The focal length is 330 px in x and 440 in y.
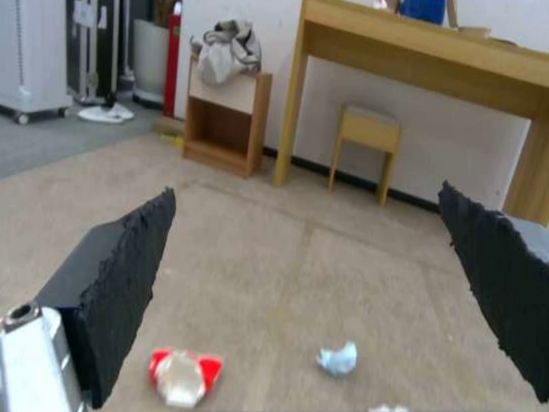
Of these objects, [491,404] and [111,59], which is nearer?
[491,404]

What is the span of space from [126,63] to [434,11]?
234.6cm

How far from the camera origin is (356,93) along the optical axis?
213.0cm

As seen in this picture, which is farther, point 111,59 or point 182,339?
point 111,59

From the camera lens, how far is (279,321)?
0.969 metres

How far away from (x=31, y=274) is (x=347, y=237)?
1.189m

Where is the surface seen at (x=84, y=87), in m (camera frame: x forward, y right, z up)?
(2.302, -1.334, 0.624)

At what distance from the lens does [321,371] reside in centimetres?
84.8

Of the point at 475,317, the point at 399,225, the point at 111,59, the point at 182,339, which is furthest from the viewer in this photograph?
the point at 111,59

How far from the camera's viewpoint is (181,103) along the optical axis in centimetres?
245.1

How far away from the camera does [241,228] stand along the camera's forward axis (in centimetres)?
138.4

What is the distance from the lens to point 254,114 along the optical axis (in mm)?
1808

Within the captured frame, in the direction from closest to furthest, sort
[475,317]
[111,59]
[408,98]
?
[475,317] < [408,98] < [111,59]

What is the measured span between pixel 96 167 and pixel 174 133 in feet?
2.163

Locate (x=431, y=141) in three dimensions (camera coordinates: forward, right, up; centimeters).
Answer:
(207.5, 101.7, 31.3)

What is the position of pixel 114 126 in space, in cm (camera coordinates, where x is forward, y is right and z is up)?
(211.6, -102.7, 38.3)

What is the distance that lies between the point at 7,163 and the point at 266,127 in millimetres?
1441

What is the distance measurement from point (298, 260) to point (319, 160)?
1.095 m

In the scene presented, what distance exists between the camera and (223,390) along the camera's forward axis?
74.6 cm

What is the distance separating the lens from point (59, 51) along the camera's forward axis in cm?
191.8

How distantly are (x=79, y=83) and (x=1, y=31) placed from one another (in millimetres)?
587

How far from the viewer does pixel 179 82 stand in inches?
95.73

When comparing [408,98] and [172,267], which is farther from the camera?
[408,98]
